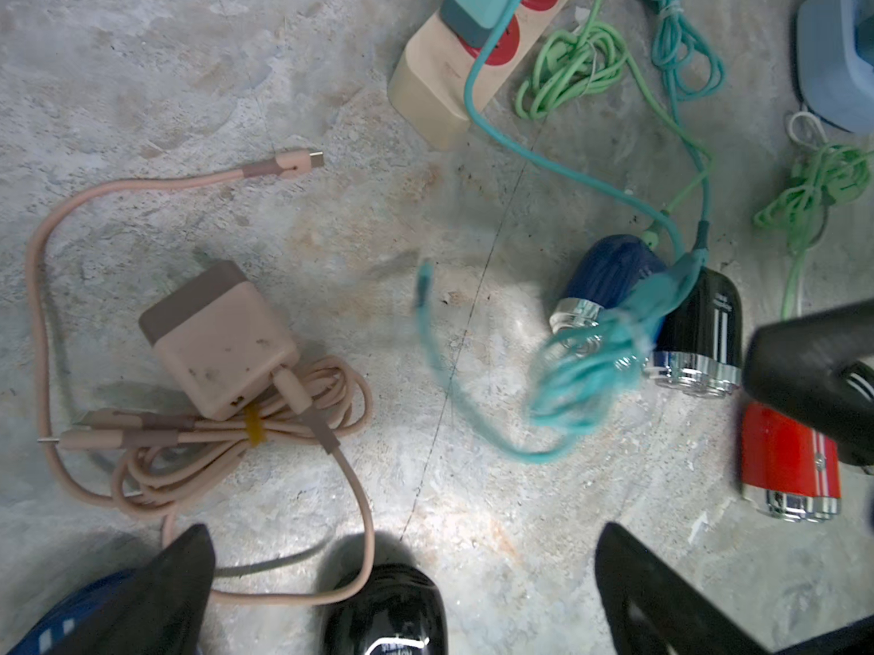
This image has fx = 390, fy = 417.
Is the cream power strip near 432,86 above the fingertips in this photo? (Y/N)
Y
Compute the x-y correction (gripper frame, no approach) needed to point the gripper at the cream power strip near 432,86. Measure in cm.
1.4 cm right; 9.8 cm up
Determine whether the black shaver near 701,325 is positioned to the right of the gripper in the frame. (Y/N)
Y
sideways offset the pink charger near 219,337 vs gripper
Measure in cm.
6.9 cm left
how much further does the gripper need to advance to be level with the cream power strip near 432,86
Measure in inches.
roughly 5.9 in
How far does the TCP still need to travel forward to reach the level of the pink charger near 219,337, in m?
roughly 0.063 m
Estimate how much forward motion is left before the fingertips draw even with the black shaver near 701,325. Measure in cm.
roughly 12.9 cm
